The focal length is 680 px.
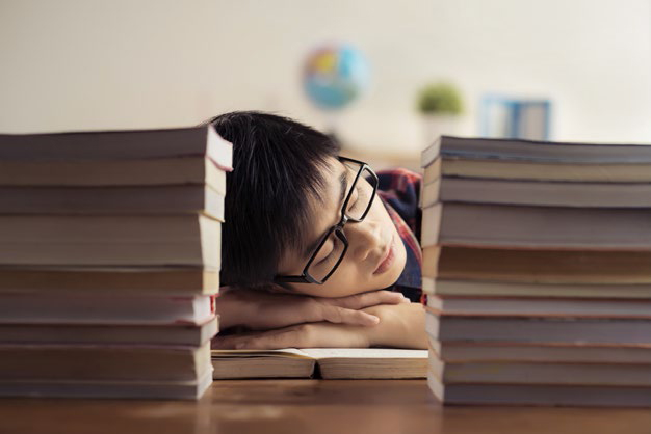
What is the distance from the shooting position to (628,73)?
3.85 m

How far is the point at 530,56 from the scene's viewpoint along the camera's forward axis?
12.4 ft

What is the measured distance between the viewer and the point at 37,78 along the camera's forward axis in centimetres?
351

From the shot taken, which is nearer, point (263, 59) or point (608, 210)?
point (608, 210)

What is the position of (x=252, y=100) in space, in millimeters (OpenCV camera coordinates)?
(-388, -619, 3604)

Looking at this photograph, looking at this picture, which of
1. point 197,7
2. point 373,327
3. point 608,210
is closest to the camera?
point 608,210

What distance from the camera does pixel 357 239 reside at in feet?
3.12

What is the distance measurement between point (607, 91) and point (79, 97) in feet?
9.51

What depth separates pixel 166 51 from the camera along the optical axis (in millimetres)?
3551

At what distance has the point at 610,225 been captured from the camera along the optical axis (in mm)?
543

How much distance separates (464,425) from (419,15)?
346 cm

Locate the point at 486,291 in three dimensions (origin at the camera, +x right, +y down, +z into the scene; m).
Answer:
(0.13, 0.06, 0.54)

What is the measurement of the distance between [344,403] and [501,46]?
3507 millimetres

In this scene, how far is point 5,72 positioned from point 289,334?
315 cm

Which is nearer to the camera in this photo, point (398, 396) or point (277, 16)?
point (398, 396)

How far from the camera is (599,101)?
386 centimetres

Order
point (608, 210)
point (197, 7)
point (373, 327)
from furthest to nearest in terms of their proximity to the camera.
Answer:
point (197, 7) → point (373, 327) → point (608, 210)

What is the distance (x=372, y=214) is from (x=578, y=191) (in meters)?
0.51

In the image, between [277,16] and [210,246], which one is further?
[277,16]

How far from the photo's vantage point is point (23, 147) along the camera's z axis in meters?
0.54

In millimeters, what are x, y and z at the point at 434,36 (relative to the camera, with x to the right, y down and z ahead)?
(594, -986, 3721)

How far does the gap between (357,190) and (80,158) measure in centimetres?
52

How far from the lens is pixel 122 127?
361 cm
